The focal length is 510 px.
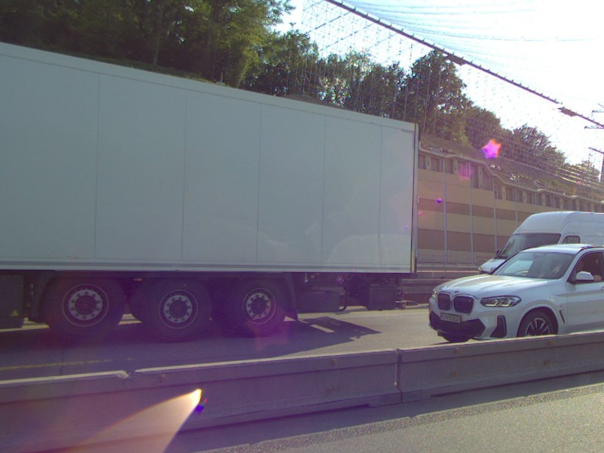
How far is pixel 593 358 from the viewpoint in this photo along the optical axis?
6.33 metres

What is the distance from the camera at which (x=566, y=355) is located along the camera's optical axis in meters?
6.14

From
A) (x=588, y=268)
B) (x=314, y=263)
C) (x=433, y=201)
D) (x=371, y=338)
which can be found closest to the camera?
(x=588, y=268)

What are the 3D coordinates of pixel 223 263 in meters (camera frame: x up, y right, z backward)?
(-0.58, -1.24, -8.56)

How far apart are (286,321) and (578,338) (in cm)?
522

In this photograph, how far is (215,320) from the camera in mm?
10394

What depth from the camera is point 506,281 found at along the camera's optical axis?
733 centimetres

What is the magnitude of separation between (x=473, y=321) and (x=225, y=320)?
514 cm

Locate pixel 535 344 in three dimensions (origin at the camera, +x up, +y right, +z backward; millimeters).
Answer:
(-1384, 2864, -5940)

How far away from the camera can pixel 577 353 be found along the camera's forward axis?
629 cm

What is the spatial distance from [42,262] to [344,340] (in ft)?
14.7

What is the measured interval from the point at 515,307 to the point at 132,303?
22.7ft

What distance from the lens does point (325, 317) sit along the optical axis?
1072 centimetres

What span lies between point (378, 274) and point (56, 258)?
5.54m

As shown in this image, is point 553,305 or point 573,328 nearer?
point 573,328

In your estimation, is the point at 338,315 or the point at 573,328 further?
the point at 338,315

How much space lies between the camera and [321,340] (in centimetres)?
833

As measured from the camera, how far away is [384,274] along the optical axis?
10.1 metres

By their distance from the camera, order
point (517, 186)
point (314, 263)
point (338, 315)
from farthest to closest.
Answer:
point (517, 186), point (338, 315), point (314, 263)

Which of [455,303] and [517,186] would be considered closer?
[455,303]

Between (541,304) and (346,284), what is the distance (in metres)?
5.16

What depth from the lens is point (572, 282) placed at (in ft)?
24.6

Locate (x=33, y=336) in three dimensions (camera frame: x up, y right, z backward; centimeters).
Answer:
(-155, -389, -805)
